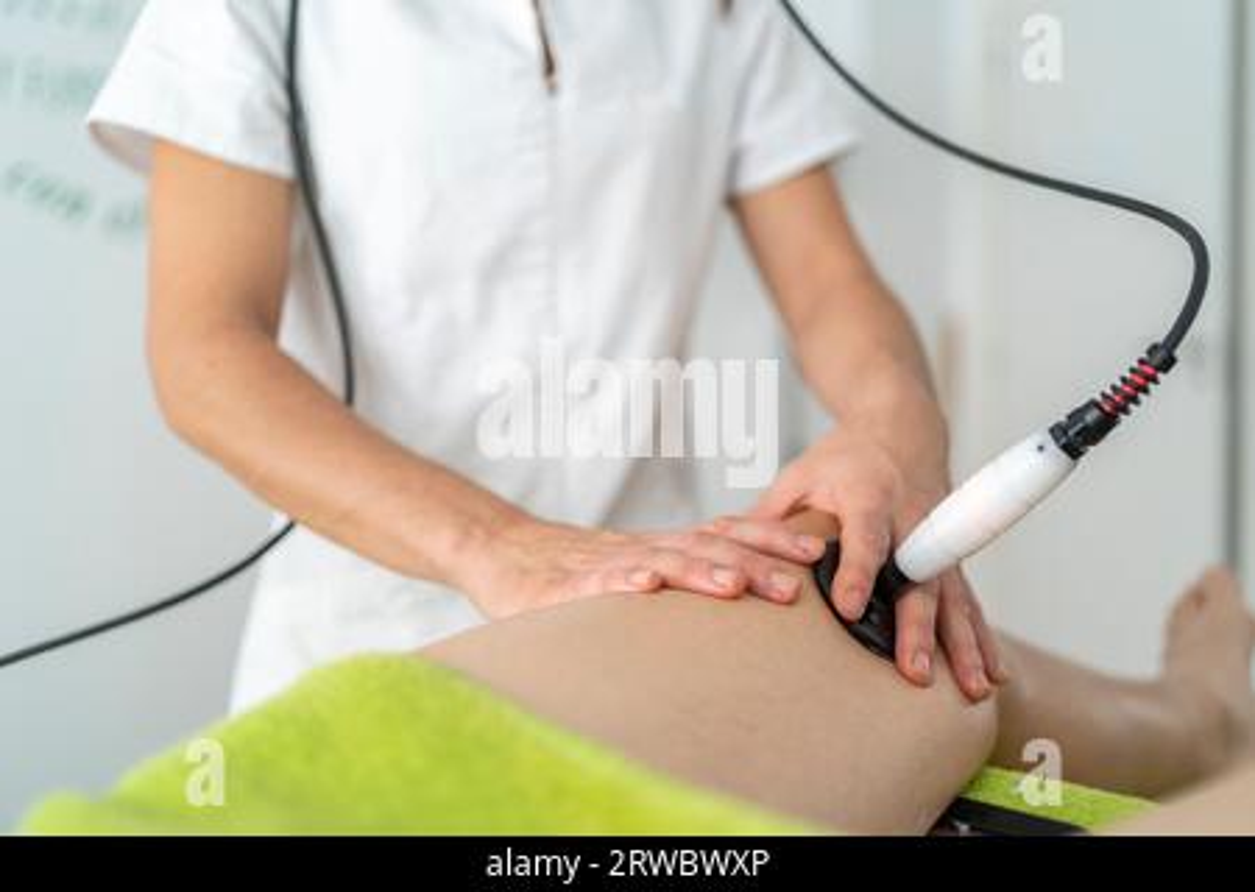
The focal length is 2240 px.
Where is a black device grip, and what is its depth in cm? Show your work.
Pixel: (877, 606)
Edges: (826, 547), (893, 656)
Size in pixels = √((893 - 826)² + (656 - 547)²) = 128 px
Physical size ≈ 6.9 cm
Distance from the camera = focal length · physical size / size in pixels = 2240 · 6.9 / 128 = 120.8 cm
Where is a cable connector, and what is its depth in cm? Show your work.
Pixel: (1114, 402)
Edges: (1061, 447), (1172, 352)
Size in pixels = √((1172 - 1061)² + (447 - 352)²) = 146 px
Physical size ≈ 7.5 cm
Distance from the camera = focal length · physical size / size in pixels = 2240 · 7.5 / 146 = 115.1 cm
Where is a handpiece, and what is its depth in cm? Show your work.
Pixel: (955, 531)
Edges: (843, 623), (1061, 447)
Size in pixels = √((1061 - 843)² + (623 - 447)²) = 280 px
Physical size ≈ 14.6 cm
Distance from the camera = focal length · physical size / size in pixels = 2240 · 14.6 / 280 = 116.8 cm
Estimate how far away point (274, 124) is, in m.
1.477
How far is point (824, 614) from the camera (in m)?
1.191
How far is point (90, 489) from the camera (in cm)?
176.2
